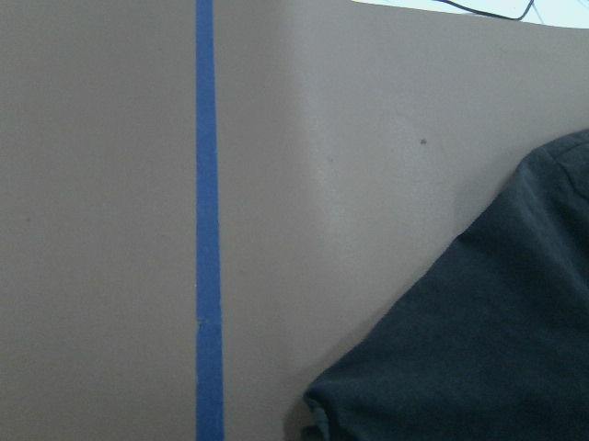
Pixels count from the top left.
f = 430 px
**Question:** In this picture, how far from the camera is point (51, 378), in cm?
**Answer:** approx. 15.4 centimetres

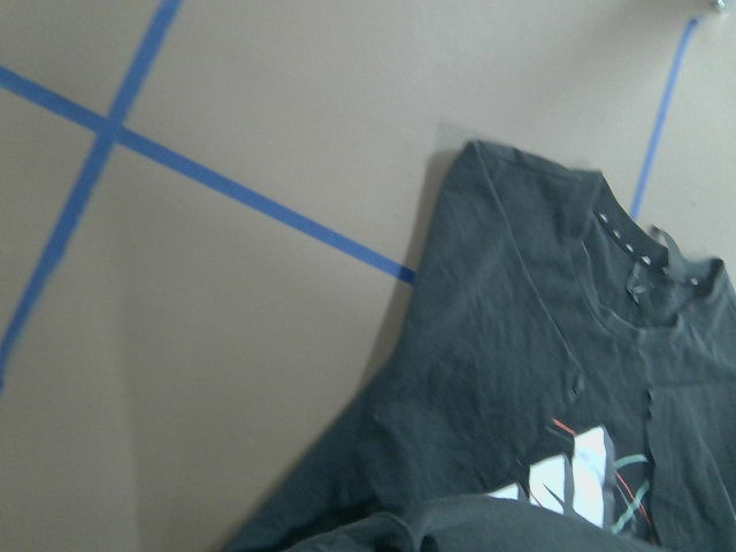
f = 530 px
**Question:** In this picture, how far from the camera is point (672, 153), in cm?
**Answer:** approx. 49.6 centimetres

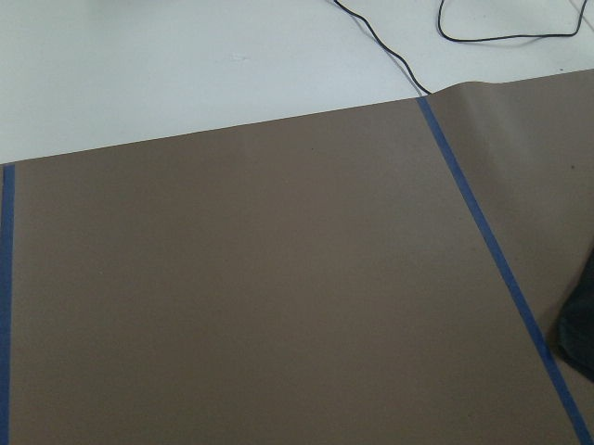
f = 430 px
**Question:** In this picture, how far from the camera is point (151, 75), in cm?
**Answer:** approx. 57.5 centimetres

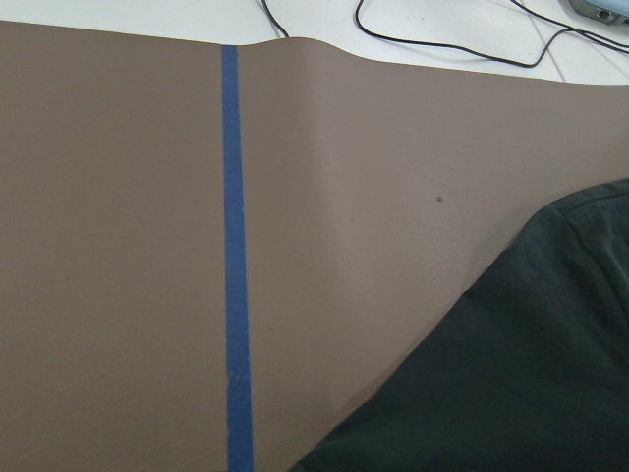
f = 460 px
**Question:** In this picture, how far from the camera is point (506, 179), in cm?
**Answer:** approx. 29.3 centimetres

